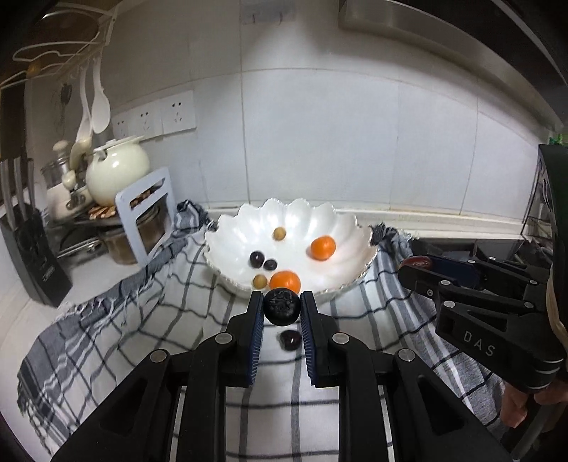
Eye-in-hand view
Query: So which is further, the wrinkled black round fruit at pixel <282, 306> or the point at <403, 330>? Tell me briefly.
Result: Farther: the point at <403, 330>
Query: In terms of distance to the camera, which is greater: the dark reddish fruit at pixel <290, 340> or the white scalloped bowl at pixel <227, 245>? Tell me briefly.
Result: It's the white scalloped bowl.
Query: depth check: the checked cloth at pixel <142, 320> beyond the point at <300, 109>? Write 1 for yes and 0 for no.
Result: 0
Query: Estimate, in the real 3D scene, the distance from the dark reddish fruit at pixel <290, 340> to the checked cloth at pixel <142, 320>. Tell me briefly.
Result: It comes to 231 mm.
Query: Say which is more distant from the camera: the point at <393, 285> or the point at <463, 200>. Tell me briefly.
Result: That would be the point at <463, 200>.
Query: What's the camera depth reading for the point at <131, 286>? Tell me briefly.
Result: Depth: 321 mm.
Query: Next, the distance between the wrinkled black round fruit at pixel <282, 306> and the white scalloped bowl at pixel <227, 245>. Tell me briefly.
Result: That's roughly 295 mm.
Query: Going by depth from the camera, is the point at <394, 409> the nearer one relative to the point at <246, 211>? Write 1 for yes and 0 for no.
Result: 1
